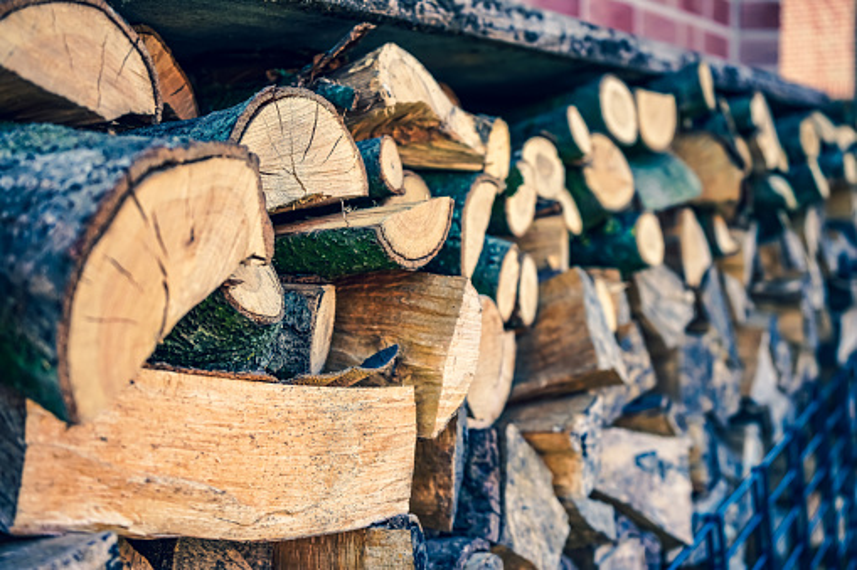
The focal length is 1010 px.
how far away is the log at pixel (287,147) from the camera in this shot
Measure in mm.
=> Around 1063 millimetres.
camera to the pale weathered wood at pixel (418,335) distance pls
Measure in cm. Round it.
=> Around 114 centimetres.
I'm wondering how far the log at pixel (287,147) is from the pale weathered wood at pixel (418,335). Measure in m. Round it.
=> Around 0.26 metres.
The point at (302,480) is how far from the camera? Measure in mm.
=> Around 1000 millimetres.
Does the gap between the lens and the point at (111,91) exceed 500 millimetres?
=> Yep.
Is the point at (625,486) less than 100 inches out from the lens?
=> Yep.
